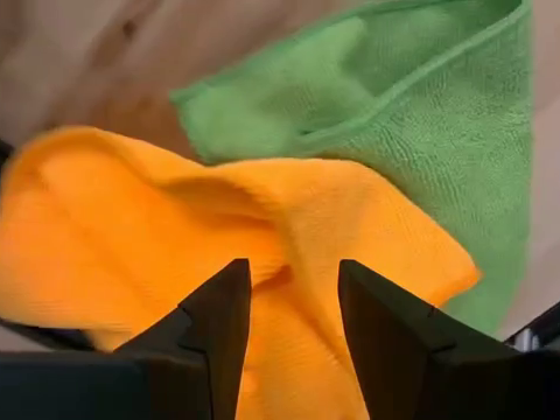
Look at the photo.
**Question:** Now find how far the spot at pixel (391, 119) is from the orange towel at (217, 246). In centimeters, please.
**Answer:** Somewhere around 9.3 centimeters.

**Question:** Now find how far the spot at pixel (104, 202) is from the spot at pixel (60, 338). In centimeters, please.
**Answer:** Somewhere around 9.5 centimeters.

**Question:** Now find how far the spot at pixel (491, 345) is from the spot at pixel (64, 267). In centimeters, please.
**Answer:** Somewhere around 15.5 centimeters.

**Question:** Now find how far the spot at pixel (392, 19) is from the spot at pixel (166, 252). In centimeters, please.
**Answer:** Somewhere around 14.3 centimeters.

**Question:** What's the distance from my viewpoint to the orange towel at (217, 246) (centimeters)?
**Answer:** That's 15.7 centimeters.

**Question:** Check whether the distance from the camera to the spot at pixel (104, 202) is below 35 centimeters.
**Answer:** yes

